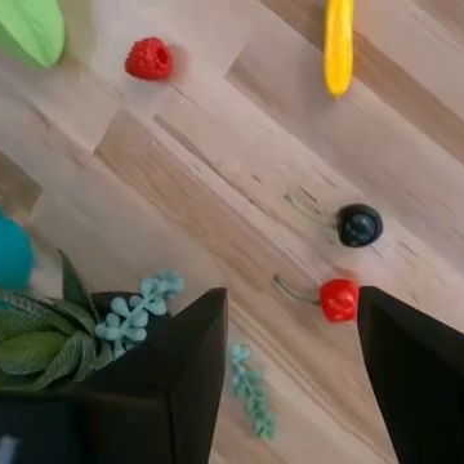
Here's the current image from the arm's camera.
**Question:** Suppose I mirror this picture across its horizontal axis. Would the red cherry seen at (338,299) then appear on the left or right?
1. left 2. right
**Answer:** 2.

**Question:** To get the dark berry out of the picture by the shortest sideways route, do I slide it right or left?
1. right 2. left
**Answer:** 1.

**Question:** To nudge the dark berry with the gripper, which way should the gripper head, left or right, from the camera's view?
1. left 2. right
**Answer:** 2.

